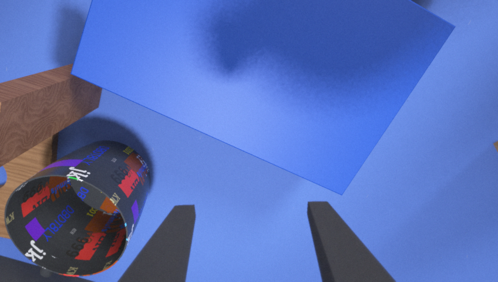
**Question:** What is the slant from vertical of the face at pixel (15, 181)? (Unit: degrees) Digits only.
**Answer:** 90

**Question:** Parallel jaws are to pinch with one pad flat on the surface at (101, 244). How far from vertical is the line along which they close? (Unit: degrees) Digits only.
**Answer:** 86

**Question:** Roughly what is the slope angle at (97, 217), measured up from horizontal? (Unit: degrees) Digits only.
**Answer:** 82

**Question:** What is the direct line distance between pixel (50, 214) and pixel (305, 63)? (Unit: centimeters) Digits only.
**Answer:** 23.3

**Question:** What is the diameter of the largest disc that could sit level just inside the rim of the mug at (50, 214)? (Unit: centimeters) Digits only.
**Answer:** 8.1

